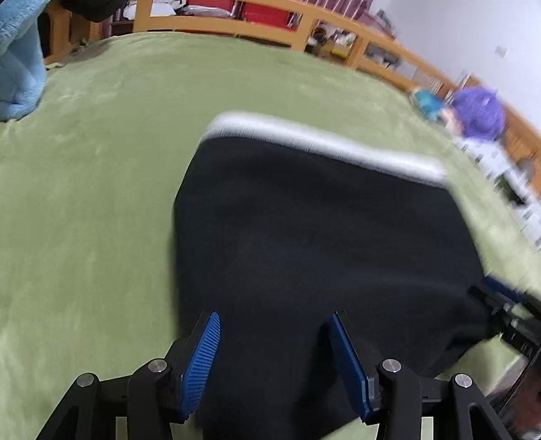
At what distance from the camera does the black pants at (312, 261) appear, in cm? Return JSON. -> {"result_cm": 18.0}
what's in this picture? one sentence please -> a black piece of clothing with a white band along its top edge is spread out on a green padded surface with a wooden border, with gripper jaws in front and blurry clutter in the background.
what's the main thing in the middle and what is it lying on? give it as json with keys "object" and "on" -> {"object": "black garment", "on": "green padded surface"}
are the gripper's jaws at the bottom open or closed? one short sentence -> the jaws are open.
